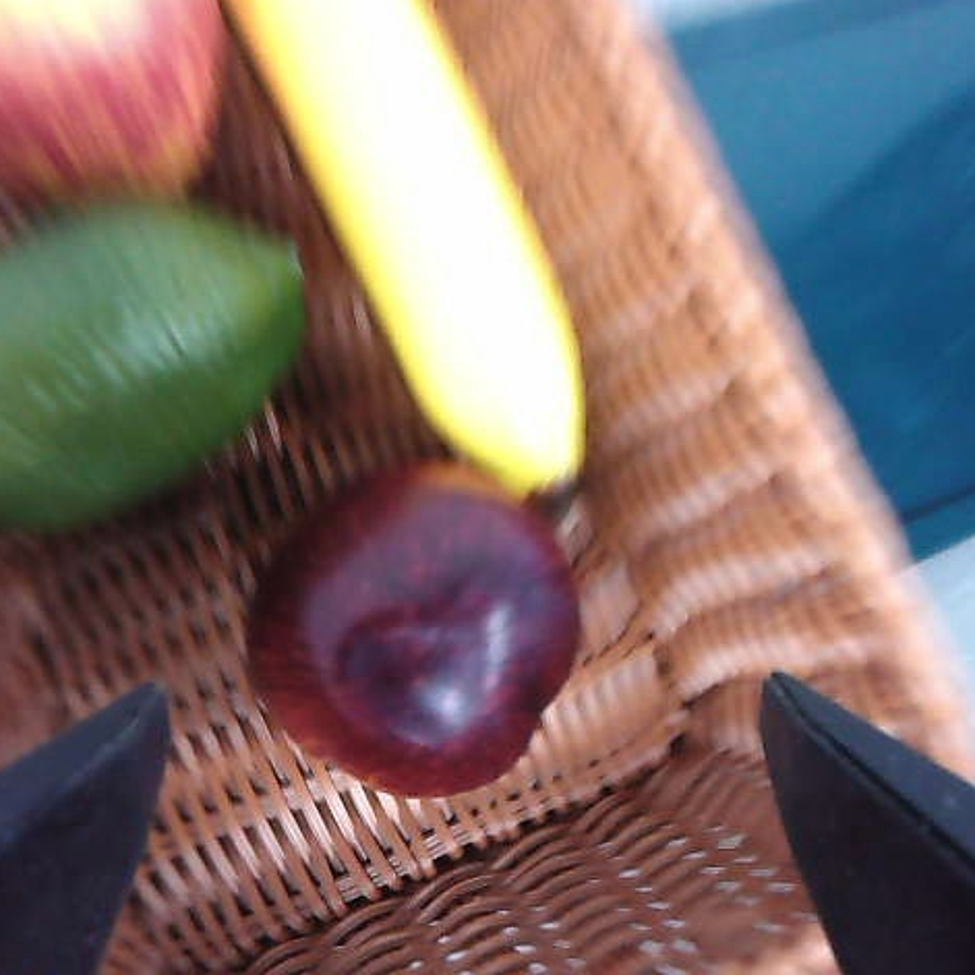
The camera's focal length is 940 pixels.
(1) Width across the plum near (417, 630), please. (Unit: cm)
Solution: Looks like 6 centimeters.
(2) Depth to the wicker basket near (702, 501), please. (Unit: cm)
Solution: It's about 20 centimeters away.
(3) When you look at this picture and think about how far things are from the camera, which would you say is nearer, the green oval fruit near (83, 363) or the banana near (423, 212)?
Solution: The green oval fruit, I think.
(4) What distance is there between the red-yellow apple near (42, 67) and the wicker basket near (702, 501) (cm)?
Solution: I get 15 centimeters.
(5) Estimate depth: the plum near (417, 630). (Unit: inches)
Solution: Maybe 6 inches.
